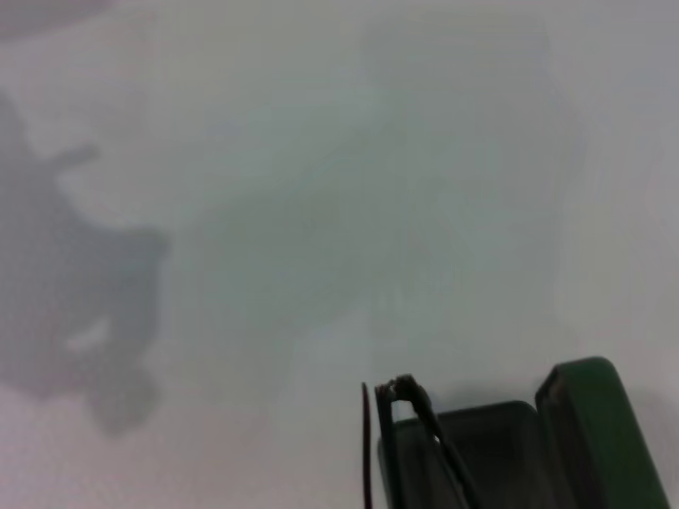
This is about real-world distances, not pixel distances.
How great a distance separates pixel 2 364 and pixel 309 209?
16.5cm

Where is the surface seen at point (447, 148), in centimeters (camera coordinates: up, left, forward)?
(6.2, -5.8, 37.0)

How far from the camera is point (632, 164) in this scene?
0.387 meters

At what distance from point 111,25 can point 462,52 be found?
210 millimetres

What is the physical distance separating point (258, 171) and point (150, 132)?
6.3 cm

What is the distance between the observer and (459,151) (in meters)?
0.370

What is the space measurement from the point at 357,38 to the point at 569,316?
0.205m

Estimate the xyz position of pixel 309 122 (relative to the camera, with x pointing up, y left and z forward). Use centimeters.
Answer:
(7.6, 2.1, 36.5)

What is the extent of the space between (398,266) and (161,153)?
0.141 metres

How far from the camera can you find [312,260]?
338 millimetres

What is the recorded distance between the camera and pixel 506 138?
0.379 metres

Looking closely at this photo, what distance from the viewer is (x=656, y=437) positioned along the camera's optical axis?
323mm

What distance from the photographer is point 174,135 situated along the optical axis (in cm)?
35.2

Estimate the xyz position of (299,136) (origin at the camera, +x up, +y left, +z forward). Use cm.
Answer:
(6.7, 2.6, 36.0)

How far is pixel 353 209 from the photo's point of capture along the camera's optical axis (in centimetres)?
34.9

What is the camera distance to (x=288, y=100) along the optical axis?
0.369m

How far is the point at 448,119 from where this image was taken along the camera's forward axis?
1.240ft

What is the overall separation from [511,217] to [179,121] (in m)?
0.191
